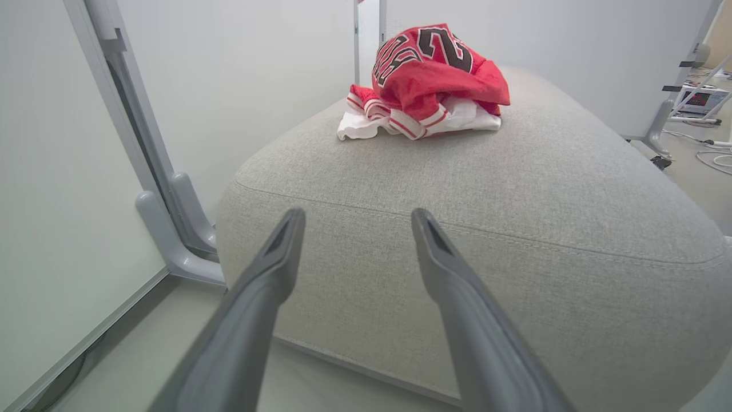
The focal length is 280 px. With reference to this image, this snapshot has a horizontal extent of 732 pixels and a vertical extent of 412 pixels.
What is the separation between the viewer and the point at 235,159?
705 mm

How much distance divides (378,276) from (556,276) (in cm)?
15.0

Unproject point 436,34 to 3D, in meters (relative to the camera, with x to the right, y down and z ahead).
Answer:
(0.079, -0.183, 0.310)

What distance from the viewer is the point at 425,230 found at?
91mm

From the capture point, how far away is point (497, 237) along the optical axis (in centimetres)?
23.6

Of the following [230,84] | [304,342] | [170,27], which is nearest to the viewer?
[304,342]

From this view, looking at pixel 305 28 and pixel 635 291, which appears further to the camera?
pixel 305 28

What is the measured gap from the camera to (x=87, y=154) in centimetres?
40.0

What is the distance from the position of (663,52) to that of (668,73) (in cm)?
7.8

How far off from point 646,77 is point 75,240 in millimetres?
1647

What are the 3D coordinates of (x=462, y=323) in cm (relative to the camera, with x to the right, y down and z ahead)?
(2.2, 2.9, 6.3)

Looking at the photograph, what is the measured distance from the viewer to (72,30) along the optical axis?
35.7cm

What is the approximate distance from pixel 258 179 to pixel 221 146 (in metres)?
0.40

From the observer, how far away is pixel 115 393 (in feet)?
1.38

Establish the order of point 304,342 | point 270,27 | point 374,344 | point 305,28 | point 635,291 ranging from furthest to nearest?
point 305,28 > point 270,27 > point 304,342 > point 374,344 > point 635,291

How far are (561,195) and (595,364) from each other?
14.6 centimetres

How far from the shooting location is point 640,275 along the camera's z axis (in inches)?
8.08

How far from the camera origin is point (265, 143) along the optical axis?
807 mm

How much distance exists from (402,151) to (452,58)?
12.1 centimetres

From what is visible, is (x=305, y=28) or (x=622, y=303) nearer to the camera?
(x=622, y=303)

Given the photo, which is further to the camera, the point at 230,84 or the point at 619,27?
the point at 619,27

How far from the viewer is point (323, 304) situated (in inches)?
12.25

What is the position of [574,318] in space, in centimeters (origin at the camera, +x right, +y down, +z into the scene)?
(16.8, 9.8, 21.9)
